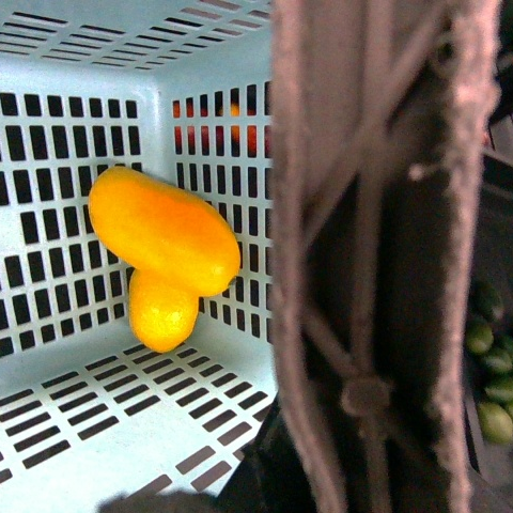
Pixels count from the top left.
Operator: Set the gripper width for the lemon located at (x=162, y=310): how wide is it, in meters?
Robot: 0.052m.
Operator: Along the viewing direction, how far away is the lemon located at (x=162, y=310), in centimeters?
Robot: 30.7cm.
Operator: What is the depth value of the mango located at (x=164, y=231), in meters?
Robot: 0.275m.
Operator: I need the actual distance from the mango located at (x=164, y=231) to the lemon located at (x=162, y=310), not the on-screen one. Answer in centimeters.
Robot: 6.4cm.
